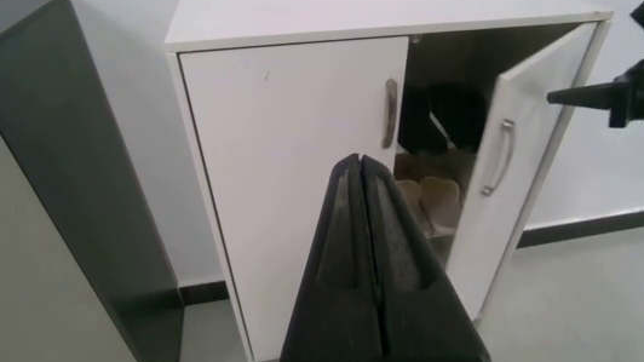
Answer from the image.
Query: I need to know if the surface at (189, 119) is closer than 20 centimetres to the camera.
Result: No
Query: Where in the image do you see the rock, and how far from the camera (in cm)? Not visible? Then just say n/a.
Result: n/a
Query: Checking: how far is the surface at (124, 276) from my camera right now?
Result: Approximately 65.6 centimetres
